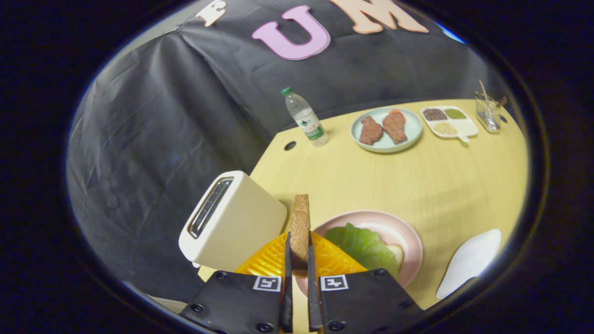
### Say which is nearer to the lens: point <377, 184> or point <301, 191>.
point <377, 184>

### If I'm looking through this camera, how far away is point <290, 141>, in centimeters? Digits only.
63.0

### Please report the distance between the lens and point <239, 214>. In centimeters, please. Digits only.
24.1

### Distance of point <180, 187> from the lens, in centimeters? Digits only.
53.8

### Point <373, 264> further away than point <331, 179>? Answer yes or no.
No

### What distance separates point <239, 214> from point <180, 187>, in centimeters? Digits only.
50.3

